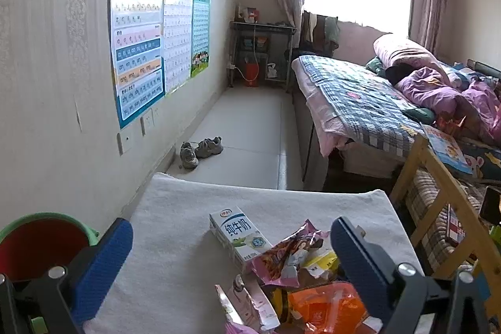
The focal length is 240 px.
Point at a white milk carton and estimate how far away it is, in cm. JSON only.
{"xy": [239, 236], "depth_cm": 35.3}
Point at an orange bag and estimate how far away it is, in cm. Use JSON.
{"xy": [325, 322], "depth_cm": 20.0}
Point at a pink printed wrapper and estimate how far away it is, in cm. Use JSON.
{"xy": [283, 252], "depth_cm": 32.4}
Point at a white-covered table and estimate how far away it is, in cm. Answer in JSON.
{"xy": [170, 219], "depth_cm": 41.9}
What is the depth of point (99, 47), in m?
0.623
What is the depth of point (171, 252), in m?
0.358
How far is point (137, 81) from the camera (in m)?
0.889
